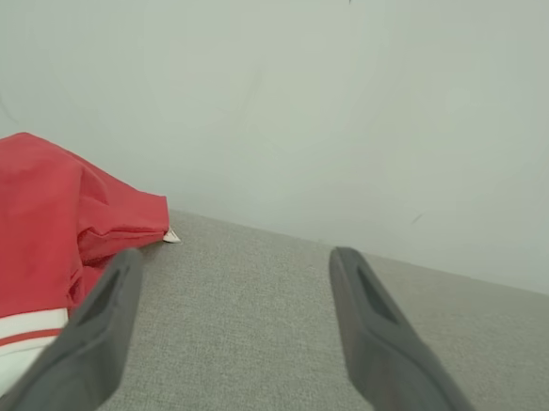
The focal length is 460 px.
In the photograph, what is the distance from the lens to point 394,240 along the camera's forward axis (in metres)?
0.69

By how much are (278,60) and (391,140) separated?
0.18 metres

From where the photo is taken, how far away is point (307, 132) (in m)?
0.63

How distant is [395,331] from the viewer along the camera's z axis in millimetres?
88

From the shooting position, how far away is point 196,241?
1.398 ft

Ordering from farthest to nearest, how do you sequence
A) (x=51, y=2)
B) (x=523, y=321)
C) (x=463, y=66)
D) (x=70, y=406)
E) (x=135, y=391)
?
(x=463, y=66)
(x=51, y=2)
(x=523, y=321)
(x=135, y=391)
(x=70, y=406)

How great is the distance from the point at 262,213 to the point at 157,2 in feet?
0.99

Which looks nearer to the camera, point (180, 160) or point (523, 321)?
point (523, 321)

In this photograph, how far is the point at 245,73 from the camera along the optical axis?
59.6cm

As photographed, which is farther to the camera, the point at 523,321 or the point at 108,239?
the point at 523,321

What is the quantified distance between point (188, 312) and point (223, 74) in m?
0.37

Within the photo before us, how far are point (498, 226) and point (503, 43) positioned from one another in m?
0.25

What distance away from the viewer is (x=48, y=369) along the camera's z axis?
7.0cm

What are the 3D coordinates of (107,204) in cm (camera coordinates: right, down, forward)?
(-12.9, -0.1, 34.6)

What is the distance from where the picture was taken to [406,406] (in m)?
0.08

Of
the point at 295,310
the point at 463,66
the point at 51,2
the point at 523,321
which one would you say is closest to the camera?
the point at 295,310

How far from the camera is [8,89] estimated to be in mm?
585

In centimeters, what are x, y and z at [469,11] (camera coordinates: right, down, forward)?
(22.9, -22.9, 58.8)

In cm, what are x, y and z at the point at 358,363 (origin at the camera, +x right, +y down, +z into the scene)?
(1.7, 3.2, 9.2)

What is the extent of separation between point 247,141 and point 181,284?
31.6 centimetres

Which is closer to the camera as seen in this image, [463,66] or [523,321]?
[523,321]

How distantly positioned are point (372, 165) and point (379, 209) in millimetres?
67

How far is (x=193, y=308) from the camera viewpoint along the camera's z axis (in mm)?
326
